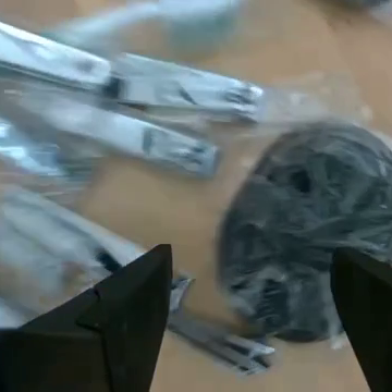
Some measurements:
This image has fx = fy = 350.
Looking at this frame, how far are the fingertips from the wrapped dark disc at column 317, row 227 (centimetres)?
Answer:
Roughly 4.4 cm
